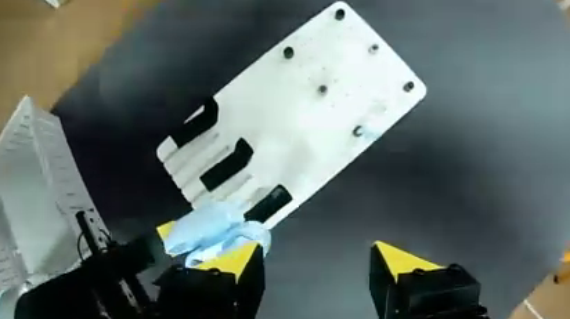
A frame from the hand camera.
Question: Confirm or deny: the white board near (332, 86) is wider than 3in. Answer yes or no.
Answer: Yes.

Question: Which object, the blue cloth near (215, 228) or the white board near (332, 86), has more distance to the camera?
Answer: The white board.

